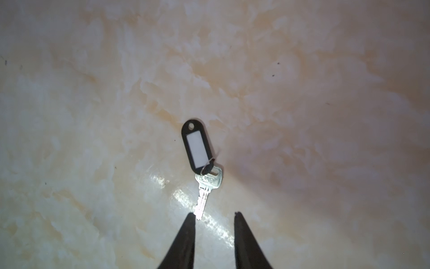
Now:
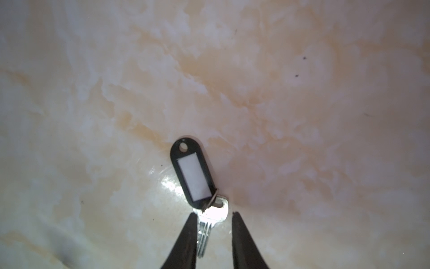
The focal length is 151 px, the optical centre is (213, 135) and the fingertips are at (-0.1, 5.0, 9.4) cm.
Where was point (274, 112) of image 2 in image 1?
[257, 102]
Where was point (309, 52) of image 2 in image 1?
[281, 59]
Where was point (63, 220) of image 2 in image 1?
[100, 182]
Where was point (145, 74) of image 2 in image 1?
[169, 75]
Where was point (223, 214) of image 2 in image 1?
[218, 180]
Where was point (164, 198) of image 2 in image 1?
[174, 166]
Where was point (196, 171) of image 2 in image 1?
[199, 145]
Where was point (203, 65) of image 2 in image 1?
[208, 69]
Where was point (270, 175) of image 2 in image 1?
[255, 150]
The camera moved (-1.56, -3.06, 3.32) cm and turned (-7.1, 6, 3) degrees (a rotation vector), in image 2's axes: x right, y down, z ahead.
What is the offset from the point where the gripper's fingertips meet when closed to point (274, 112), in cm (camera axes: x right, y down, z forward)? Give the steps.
Match in image 1: (257, 102)
Lens distortion: small
With the camera's turn undone = (257, 102) rotated by (7.1, -6, -3) degrees = (239, 81)
Shift in x = 239 − 274 = -35 px
Pixels from centre = 239 − 213 = 26 px
Depth = (focal length × move right − pixels from centre × move ahead) ÷ shift = (151 × (-1.56) − 26 × 3.32) ÷ (-35) = (-235.56 − 86.32) ÷ (-35) = -321.88 ÷ (-35) = 9.2 cm
Right of the camera = (x − centre x) × depth ÷ focal length = (274 − 213) × 9.2 ÷ 151 = 3.7 cm
Down from the camera = (y − centre y) × depth ÷ focal length = (112 − 135) × 9.2 ÷ 151 = -1.4 cm
From the fingertips = (right, down, depth) − fingertips = (3.7, -1.4, 9.2) − (-0.1, 5.0, 9.4) = (3.8, -6.4, -0.2) cm
If I closed now, would that point be between the fingertips? no
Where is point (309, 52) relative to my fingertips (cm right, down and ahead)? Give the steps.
Match in image 1: (281, 59)
Lens distortion: small
With the camera's turn undone = (281, 59) rotated by (7.1, -6, -3) degrees = (262, 34)
Shift in x = 262 − 309 = -47 px
Pixels from centre = 262 − 213 = 49 px
Depth = (focal length × move right − pixels from centre × move ahead) ÷ shift = (151 × (-1.56) − 49 × 3.32) ÷ (-47) = (-235.56 − 162.68) ÷ (-47) = -398.24 ÷ (-47) = 8.5 cm
Right of the camera ≈ 5.4 cm
Down from the camera ≈ -4.4 cm
From the fingertips = (right, down, depth) − fingertips = (5.4, -4.4, 8.5) − (-0.1, 5.0, 9.4) = (5.5, -9.4, -0.9) cm
If I closed now, would that point be between the fingertips? no
